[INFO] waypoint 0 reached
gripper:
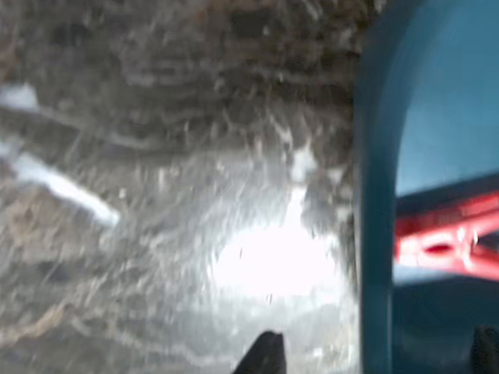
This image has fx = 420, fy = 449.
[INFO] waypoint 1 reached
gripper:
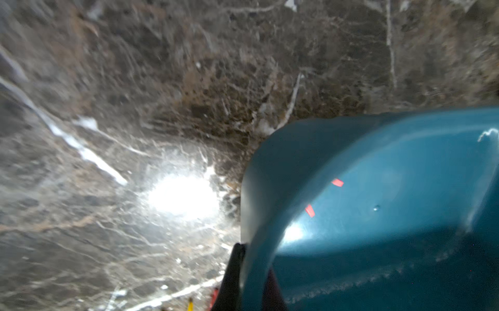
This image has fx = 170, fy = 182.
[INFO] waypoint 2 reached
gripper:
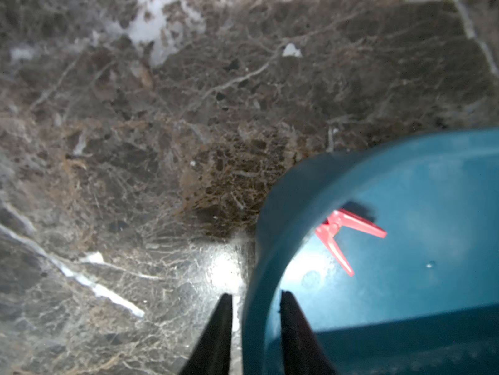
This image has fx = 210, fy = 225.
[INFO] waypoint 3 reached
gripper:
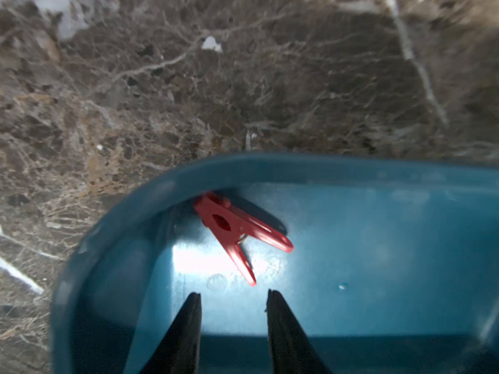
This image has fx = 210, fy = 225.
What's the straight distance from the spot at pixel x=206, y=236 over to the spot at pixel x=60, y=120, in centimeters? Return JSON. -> {"result_cm": 9}
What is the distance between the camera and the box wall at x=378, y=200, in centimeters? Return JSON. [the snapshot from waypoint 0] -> {"result_cm": 7}
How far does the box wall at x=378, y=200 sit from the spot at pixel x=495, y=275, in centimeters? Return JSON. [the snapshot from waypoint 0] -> {"result_cm": 10}
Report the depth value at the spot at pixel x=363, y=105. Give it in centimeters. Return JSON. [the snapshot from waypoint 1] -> {"result_cm": 16}
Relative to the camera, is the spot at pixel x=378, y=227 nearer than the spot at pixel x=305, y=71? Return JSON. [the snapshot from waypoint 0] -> {"result": true}
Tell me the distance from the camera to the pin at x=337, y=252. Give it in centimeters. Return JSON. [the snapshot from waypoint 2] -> {"result_cm": 12}
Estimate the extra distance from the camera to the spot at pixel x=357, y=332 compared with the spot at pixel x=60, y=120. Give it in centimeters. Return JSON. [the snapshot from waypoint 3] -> {"result_cm": 6}
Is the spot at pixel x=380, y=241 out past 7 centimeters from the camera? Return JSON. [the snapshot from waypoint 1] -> {"result": true}
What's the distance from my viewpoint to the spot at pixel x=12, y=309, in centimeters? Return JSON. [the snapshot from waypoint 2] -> {"result_cm": 12}
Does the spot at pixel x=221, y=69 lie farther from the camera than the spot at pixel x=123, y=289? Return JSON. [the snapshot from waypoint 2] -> {"result": false}
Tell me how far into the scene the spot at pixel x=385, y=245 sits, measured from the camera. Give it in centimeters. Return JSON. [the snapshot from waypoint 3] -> {"result_cm": 13}
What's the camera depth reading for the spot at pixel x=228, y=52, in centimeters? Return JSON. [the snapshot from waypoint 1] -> {"result_cm": 11}
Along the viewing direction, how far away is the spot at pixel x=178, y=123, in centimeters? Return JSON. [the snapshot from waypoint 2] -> {"result_cm": 10}
